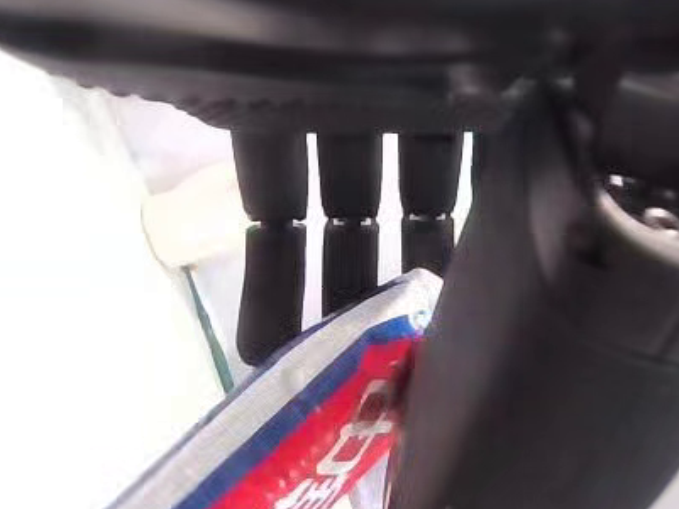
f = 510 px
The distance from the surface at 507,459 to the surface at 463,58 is 0.051 meters.
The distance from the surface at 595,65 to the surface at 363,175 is 0.096 meters.
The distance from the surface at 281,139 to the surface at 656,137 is 0.101 meters.
